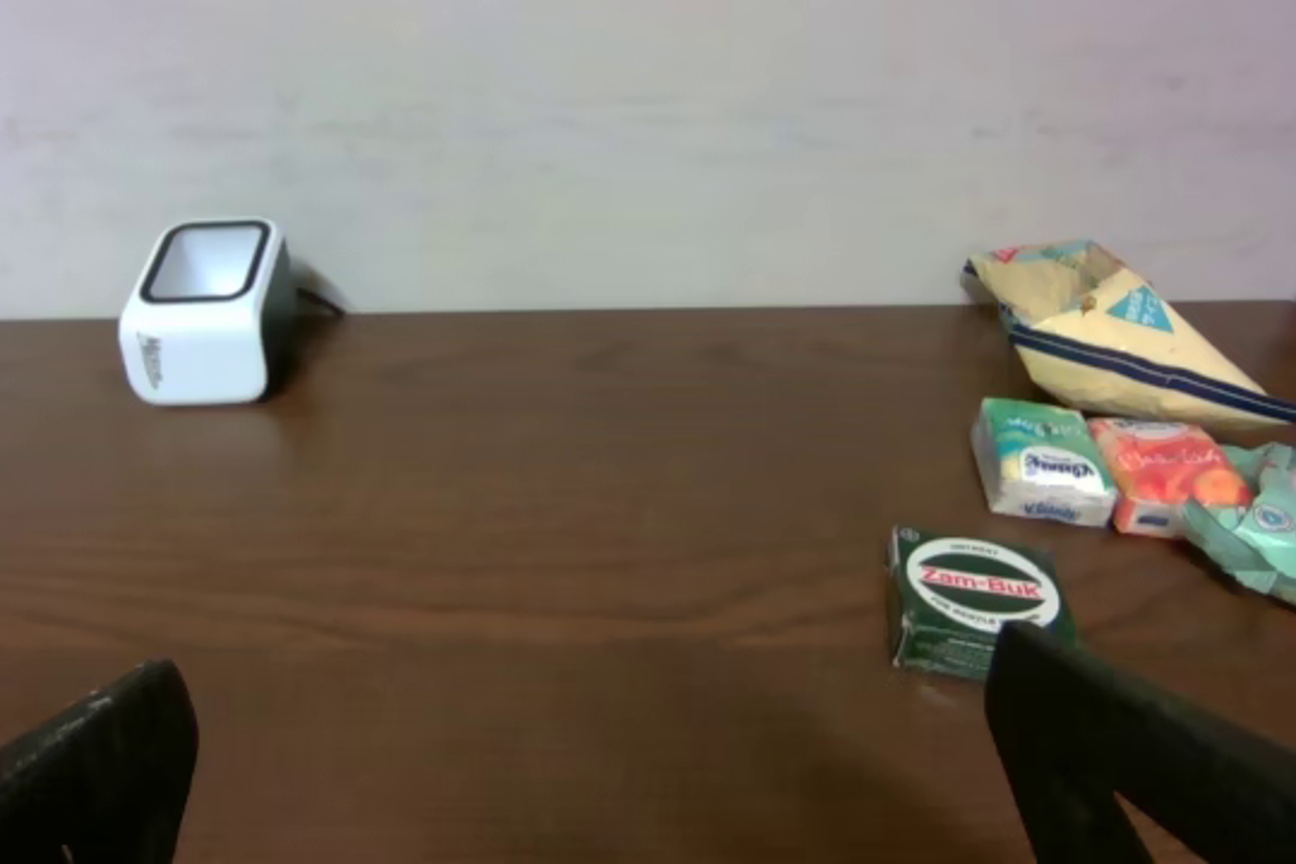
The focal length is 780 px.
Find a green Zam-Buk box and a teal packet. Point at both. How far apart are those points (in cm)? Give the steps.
Green Zam-Buk box: pixel (970, 598), depth ≈ 30.3 cm
Teal packet: pixel (1273, 500), depth ≈ 34.5 cm
Gap across the image ≈ 16.2 cm
Depth gap = 34.5 - 30.3 = 4.2 cm
Straight-line distance = √(gap across the image² + depth gap²) = √(16.2² + 4.2²) = 16.7 cm
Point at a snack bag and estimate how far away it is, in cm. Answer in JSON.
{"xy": [1107, 325], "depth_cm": 40.7}
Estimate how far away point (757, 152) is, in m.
0.56
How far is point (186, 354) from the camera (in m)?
0.48
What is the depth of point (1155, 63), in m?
0.53
